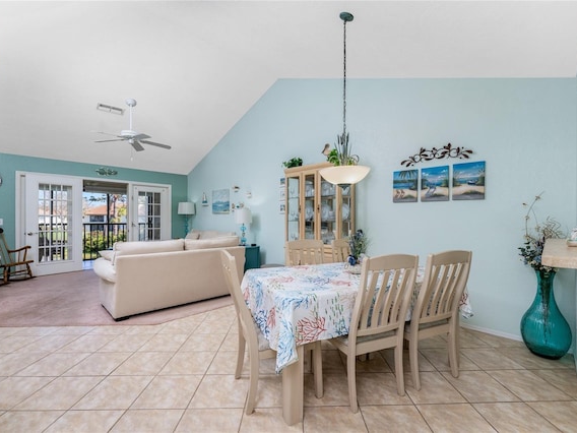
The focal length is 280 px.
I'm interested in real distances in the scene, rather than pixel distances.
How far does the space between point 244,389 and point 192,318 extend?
59.9 inches

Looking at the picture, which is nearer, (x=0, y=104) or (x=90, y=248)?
(x=0, y=104)

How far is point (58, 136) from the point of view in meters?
5.20

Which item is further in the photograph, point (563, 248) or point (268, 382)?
point (268, 382)

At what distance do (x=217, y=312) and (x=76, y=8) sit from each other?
3.60 meters

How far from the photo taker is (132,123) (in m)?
5.25

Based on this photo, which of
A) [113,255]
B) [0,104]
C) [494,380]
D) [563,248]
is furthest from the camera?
[0,104]

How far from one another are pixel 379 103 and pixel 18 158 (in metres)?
6.42

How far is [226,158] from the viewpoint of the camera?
6259 mm

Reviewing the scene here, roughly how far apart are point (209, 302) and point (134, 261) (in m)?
1.12

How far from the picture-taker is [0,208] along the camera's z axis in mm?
5209

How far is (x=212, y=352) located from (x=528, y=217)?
3080 mm

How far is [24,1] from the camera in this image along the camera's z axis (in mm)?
2807

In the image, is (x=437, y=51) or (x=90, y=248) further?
(x=90, y=248)

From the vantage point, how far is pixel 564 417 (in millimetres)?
1576

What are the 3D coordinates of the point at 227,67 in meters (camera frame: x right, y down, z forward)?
(-0.94, -2.30, 4.38)

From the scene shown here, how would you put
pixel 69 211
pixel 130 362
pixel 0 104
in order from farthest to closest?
pixel 69 211 → pixel 0 104 → pixel 130 362

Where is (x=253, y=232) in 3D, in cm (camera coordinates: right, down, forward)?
(-68, 31, 557)

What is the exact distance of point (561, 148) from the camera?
2.34 m

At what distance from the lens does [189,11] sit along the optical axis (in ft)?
10.1

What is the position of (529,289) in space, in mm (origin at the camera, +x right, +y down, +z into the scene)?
(2232, 671, 2494)

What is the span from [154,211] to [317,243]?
5649mm

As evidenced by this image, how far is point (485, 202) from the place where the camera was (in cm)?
270
